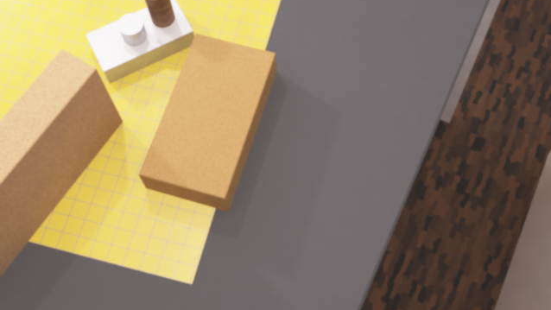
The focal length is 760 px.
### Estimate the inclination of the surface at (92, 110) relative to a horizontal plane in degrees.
90°

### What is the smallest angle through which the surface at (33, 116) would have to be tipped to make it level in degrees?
0°

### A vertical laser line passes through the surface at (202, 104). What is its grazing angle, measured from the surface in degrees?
90°

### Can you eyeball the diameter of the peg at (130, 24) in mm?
22 mm

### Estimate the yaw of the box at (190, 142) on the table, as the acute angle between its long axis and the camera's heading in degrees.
22°

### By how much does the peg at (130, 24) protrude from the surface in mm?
20 mm

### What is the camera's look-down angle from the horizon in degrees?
67°

